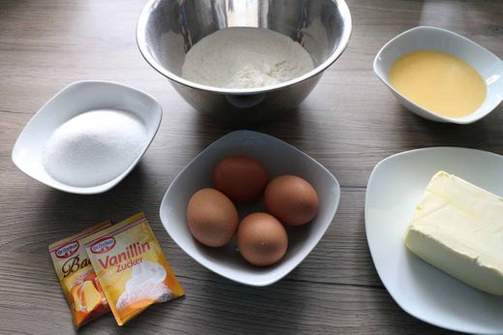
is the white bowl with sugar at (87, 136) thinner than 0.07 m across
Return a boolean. False
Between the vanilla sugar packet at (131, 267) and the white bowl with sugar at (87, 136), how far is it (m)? 0.139 m
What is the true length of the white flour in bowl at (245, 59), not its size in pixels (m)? 0.140 m
